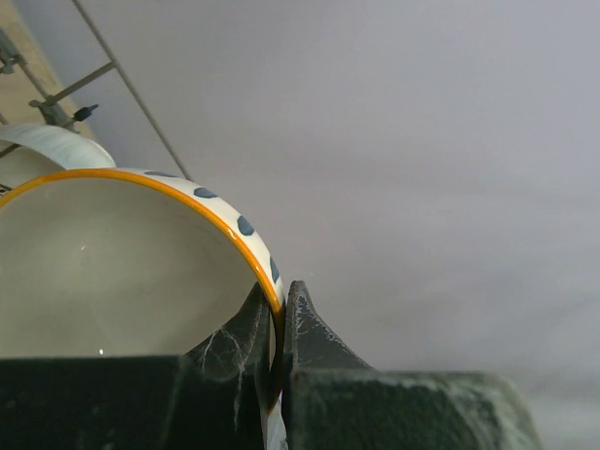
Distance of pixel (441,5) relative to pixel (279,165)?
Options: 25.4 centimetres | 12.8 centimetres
25.4 centimetres
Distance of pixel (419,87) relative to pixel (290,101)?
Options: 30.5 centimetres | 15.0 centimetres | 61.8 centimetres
15.0 centimetres
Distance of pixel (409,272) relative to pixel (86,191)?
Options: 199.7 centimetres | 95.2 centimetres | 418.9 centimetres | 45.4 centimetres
45.4 centimetres
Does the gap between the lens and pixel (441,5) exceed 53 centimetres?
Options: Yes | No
No
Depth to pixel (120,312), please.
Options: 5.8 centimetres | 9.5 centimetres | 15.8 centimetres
15.8 centimetres
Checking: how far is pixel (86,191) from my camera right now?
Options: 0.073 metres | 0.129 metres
0.129 metres
